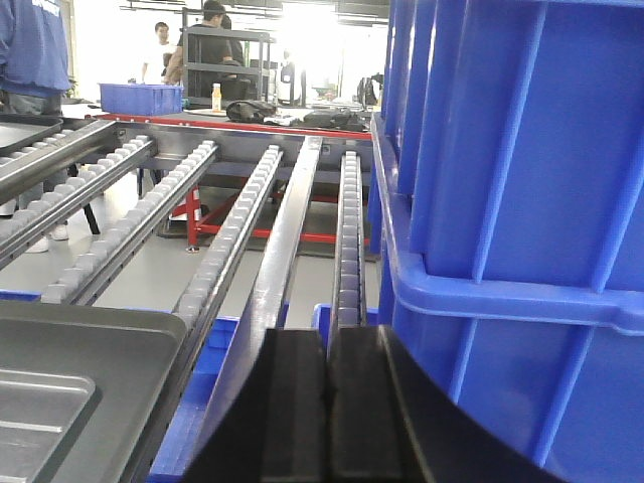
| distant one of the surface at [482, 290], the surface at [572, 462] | The surface at [572, 462] |
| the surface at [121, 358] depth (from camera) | 413 mm |
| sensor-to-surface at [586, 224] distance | 257 mm |
